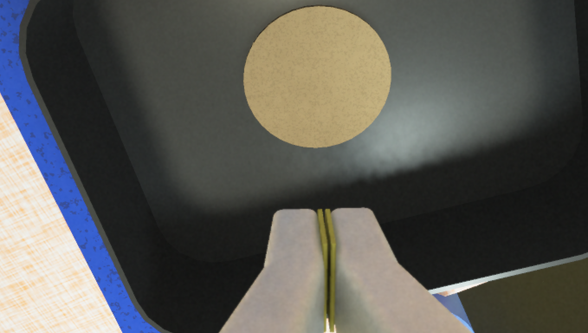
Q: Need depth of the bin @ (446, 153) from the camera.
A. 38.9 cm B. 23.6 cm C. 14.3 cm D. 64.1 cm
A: A
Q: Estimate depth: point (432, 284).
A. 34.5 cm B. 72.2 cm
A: A
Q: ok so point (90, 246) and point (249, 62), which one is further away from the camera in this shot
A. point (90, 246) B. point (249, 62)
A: A
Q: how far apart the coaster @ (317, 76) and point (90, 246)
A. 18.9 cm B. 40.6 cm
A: A
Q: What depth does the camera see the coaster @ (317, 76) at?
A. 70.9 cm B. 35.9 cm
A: B
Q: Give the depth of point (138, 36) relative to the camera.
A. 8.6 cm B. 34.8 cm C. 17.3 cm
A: B
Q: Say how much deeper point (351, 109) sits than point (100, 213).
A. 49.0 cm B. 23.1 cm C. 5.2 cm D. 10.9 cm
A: C
